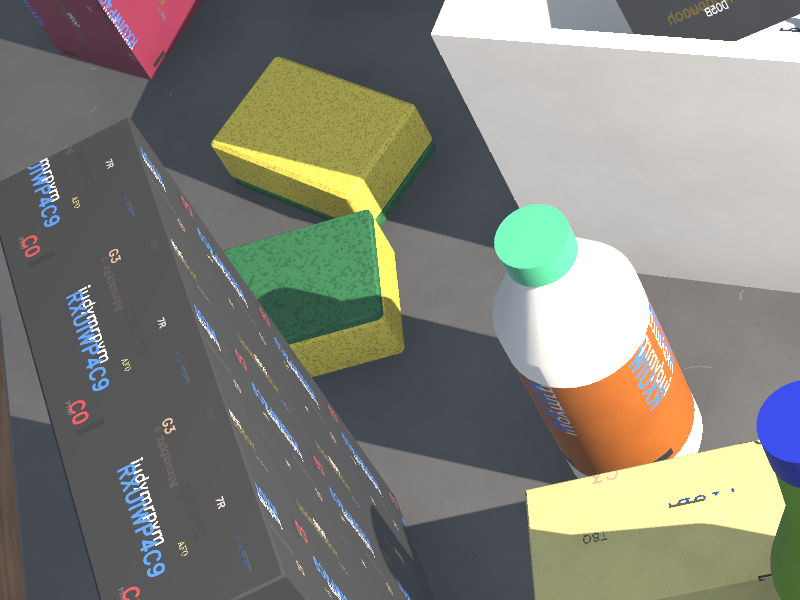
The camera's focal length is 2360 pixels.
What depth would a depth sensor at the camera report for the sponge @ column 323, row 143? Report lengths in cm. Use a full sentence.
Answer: Looking through the camera, the sponge @ column 323, row 143 is about 113.7 centimeters away.
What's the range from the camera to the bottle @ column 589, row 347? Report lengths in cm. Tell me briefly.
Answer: The depth of the bottle @ column 589, row 347 is 92.5 centimeters.
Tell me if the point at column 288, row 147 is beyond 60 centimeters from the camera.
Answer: yes
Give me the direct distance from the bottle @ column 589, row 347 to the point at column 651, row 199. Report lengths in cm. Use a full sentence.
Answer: The 3D distance between the bottle @ column 589, row 347 and the point at column 651, row 199 comes to 11.7 centimeters.
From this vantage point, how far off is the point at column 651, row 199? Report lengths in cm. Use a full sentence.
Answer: Seen from the camera, the point at column 651, row 199 lies at a depth of 101.7 centimeters.
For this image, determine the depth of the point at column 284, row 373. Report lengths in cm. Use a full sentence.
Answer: By my estimate, the point at column 284, row 373 is 90.2 centimeters from the camera.
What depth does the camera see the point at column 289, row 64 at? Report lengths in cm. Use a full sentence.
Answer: From the viewpoint of this photo, the point at column 289, row 64 is 117.3 centimeters away.
